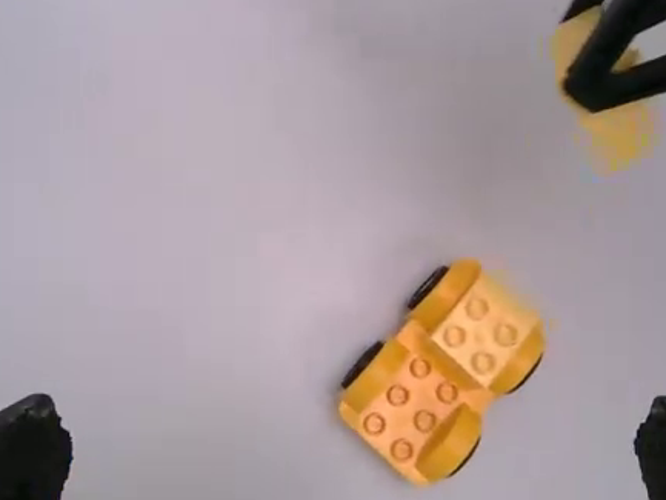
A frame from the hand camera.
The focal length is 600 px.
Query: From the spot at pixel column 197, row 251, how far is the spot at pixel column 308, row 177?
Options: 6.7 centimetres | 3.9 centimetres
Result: 6.7 centimetres
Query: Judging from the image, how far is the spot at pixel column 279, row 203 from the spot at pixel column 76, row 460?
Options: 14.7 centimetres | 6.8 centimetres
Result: 14.7 centimetres
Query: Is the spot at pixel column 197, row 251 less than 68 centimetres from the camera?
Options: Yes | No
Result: Yes
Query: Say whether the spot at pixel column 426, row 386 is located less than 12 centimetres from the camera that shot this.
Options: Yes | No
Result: No
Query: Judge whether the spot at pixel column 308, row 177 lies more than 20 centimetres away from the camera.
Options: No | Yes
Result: Yes
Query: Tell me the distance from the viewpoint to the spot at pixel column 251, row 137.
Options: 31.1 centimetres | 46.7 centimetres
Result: 31.1 centimetres
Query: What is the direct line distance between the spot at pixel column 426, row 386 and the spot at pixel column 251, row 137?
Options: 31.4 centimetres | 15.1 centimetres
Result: 15.1 centimetres
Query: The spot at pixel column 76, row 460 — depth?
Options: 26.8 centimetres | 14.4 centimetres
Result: 26.8 centimetres
